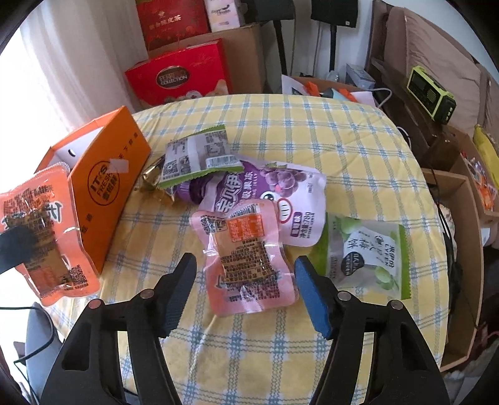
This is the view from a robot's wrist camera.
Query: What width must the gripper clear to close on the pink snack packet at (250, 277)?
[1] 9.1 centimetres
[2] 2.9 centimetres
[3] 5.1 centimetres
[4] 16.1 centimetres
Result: 3
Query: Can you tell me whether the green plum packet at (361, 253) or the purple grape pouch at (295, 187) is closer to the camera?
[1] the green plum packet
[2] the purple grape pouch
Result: 1
